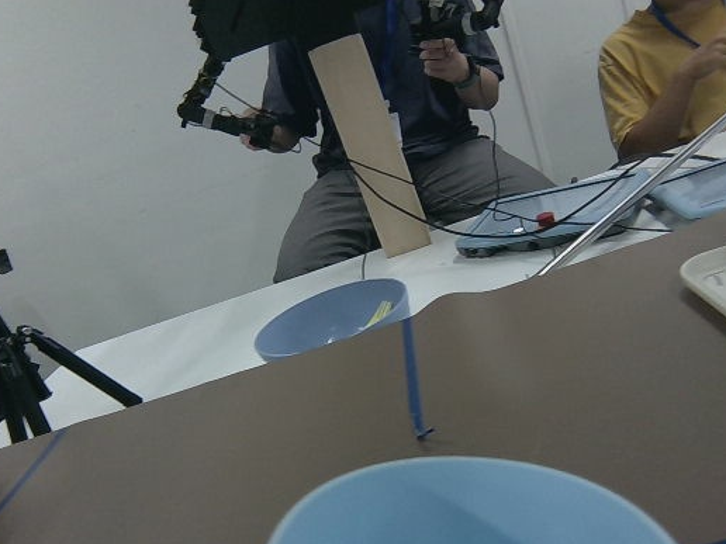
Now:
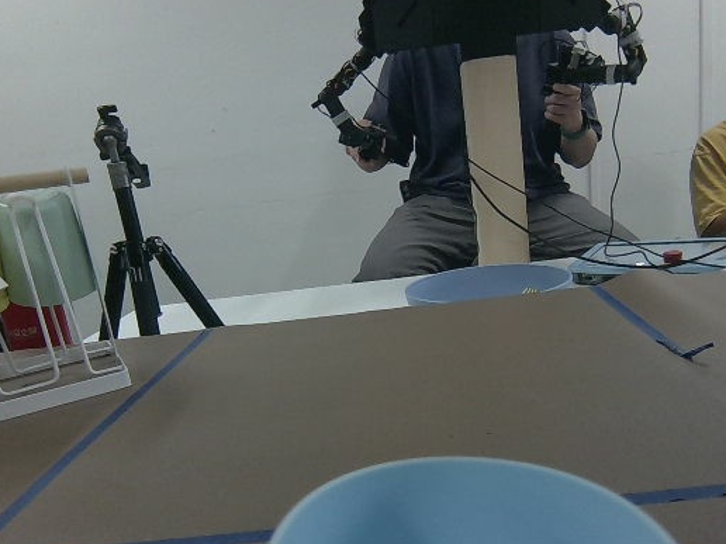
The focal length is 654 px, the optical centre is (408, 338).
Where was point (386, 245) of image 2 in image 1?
[295, 238]
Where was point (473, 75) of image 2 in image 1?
[322, 63]
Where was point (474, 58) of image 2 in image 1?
[317, 46]
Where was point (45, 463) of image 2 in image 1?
out of view
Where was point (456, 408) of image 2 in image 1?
[202, 538]
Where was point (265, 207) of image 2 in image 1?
[204, 194]
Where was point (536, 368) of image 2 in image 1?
[294, 467]
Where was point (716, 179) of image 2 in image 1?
[623, 90]
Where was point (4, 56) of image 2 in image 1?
out of view
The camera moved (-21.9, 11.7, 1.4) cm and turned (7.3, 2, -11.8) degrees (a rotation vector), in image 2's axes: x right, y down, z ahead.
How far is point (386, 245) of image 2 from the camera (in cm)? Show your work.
Same point in image 1: (295, 238)
Lens distortion: small
With the camera's turn undone = (295, 238) rotated by (-7.3, -2, 11.8) degrees = (287, 298)
Shift in x = 287 - 386 = -99 px
Pixels from centre = 287 - 408 = -121 px
Depth = (focal length × move right - pixels from centre × move ahead) / shift = (654 × (-21.9) - (-121) × 1.4) / (-99) = (-14322.6 - (-169.4)) / (-99) = -14153.2 / (-99) = 143.0 cm
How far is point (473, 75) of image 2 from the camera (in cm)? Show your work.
Same point in image 1: (322, 63)
Lens distortion: small
With the camera's turn undone = (322, 63) rotated by (-7.3, -2, 11.8) degrees = (351, 142)
Shift in x = 351 - 473 = -122 px
Pixels from centre = 351 - 408 = -57 px
Depth = (focal length × move right - pixels from centre × move ahead) / shift = (654 × (-21.9) - (-57) × 1.4) / (-122) = (-14322.6 - (-79.8)) / (-122) = -14242.8 / (-122) = 116.7 cm
